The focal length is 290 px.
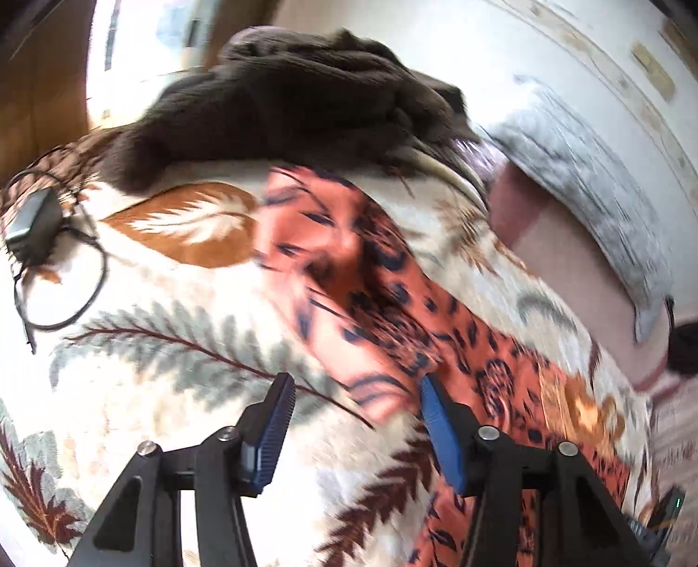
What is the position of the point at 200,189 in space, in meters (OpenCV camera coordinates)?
(-0.151, -0.098, 0.251)

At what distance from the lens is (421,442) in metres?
0.185

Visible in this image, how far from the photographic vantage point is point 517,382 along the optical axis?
26.9 centimetres

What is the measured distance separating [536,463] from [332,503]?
0.442 feet

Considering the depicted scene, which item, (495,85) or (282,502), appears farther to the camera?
(495,85)

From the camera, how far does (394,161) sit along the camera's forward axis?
423 millimetres

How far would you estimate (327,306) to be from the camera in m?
0.143

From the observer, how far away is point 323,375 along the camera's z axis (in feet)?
0.635

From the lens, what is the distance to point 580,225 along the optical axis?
0.423 meters

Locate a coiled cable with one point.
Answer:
(106, 269)

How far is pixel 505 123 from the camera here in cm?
37.4

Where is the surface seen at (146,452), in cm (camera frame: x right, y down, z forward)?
(-6.2, 4.9, 5.8)

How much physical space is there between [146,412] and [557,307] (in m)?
0.610

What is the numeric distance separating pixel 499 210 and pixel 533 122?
0.205 metres

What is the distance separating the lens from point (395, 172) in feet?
1.369

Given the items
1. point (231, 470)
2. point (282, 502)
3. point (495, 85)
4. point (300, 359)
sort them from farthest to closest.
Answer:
1. point (495, 85)
2. point (300, 359)
3. point (282, 502)
4. point (231, 470)

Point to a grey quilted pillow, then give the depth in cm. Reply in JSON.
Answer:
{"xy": [584, 191], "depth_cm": 35.1}

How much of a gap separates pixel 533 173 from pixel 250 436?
0.529 metres

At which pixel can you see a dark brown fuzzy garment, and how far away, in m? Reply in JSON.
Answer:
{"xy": [287, 98], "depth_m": 0.269}

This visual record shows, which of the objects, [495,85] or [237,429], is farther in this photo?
[495,85]

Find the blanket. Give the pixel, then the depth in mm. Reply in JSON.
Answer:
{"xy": [148, 357], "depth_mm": 149}
